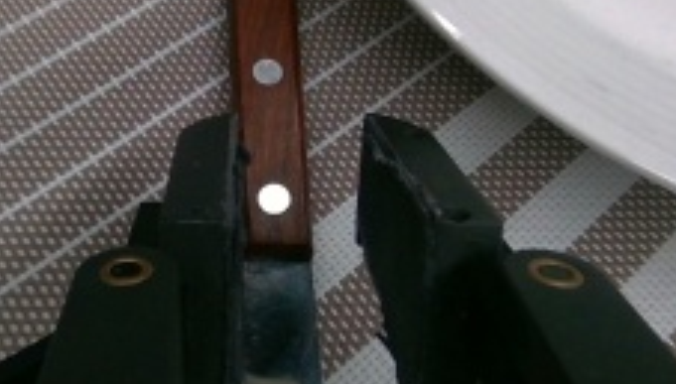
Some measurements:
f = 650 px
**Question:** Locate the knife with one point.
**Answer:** 263,84

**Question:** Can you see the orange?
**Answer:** no

